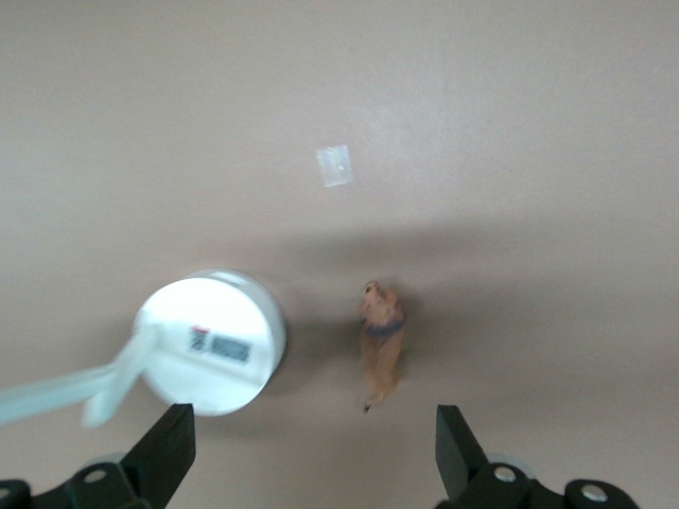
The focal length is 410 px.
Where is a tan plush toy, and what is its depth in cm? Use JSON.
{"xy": [383, 315], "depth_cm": 27.0}
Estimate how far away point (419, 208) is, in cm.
32.6
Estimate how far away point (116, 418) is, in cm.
39.6
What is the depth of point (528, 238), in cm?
32.1
